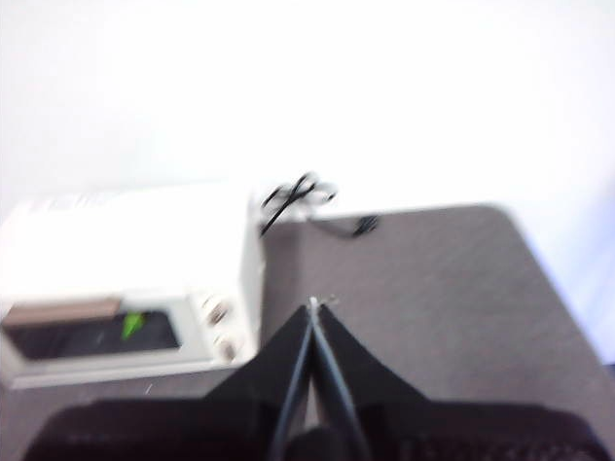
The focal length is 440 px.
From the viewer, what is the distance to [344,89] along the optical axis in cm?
77.8

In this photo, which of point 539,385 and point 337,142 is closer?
point 539,385

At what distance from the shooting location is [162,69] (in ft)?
2.44

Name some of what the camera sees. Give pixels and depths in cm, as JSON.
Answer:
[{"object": "oven", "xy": [131, 279], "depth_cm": 54.9}]

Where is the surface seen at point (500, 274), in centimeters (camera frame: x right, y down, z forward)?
(35.3, 8.1, 79.8)

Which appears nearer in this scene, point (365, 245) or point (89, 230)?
point (89, 230)

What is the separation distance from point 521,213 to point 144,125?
0.80 metres

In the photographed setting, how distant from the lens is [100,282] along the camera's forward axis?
1.802 ft

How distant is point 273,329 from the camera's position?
732 millimetres

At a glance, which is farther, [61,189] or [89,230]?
[61,189]

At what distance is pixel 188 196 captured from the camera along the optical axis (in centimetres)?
68.5

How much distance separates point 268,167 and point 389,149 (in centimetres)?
24.1

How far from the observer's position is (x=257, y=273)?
693 mm

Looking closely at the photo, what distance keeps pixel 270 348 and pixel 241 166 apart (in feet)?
2.59

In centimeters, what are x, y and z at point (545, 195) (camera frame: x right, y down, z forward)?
(51.0, -7.4, 93.7)

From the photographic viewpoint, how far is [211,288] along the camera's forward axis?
0.55 meters

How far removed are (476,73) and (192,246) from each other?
57.0 cm

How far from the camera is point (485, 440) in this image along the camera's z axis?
0.05m
